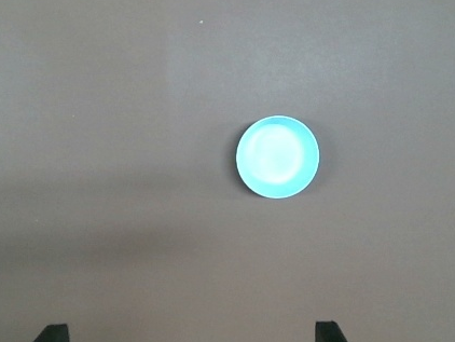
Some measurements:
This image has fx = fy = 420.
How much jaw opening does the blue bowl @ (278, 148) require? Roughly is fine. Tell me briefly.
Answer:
I'd put it at 12 cm.
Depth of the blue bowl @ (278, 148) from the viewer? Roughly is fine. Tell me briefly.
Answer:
Depth: 63 cm.
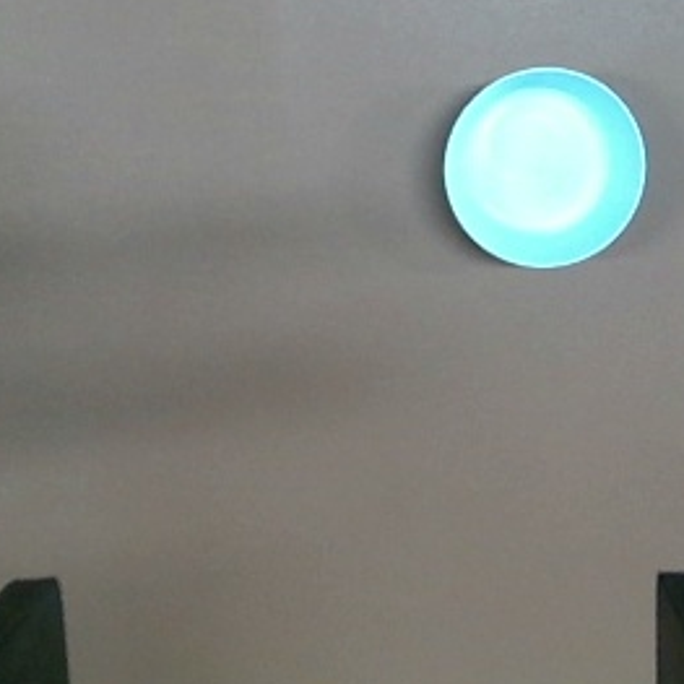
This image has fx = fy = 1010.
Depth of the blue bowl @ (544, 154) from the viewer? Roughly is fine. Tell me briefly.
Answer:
Depth: 62 cm.
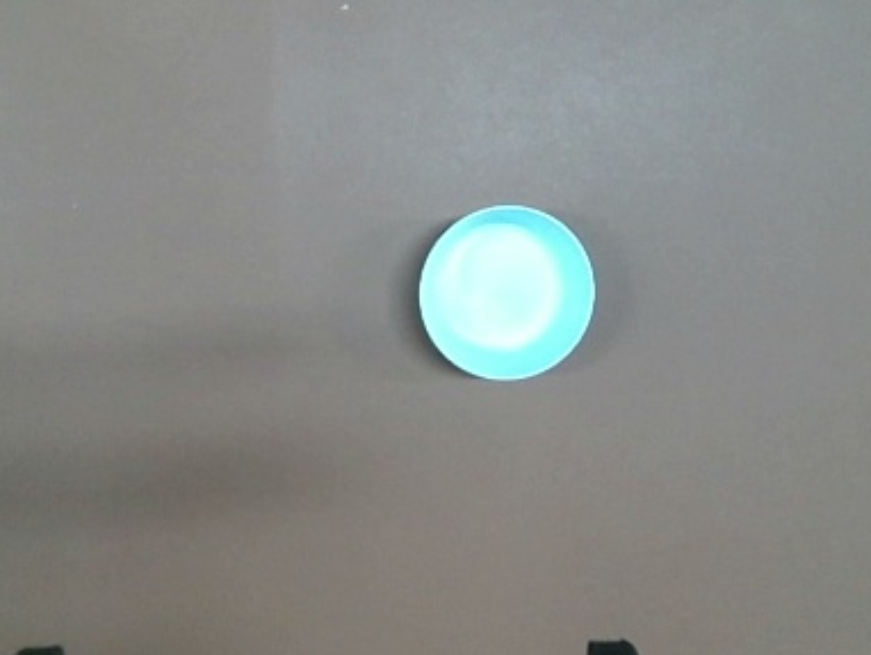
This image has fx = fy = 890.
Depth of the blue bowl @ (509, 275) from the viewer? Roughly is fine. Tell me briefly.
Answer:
Depth: 63 cm.
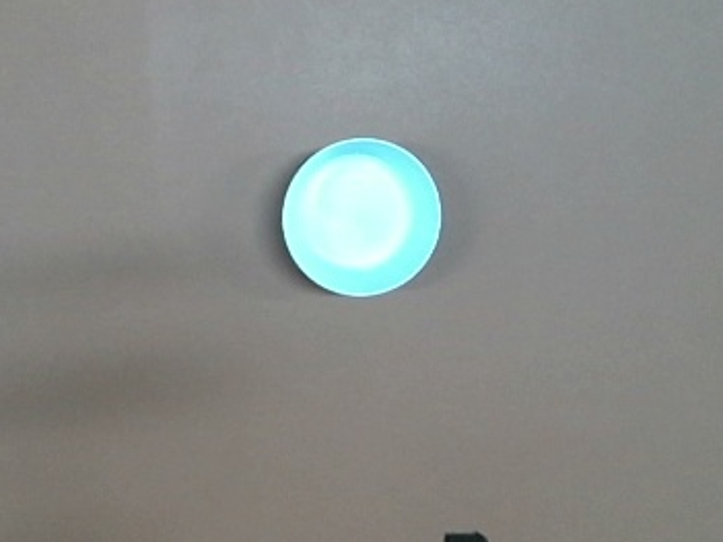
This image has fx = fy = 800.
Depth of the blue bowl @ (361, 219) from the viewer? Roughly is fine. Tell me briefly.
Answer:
Depth: 63 cm.
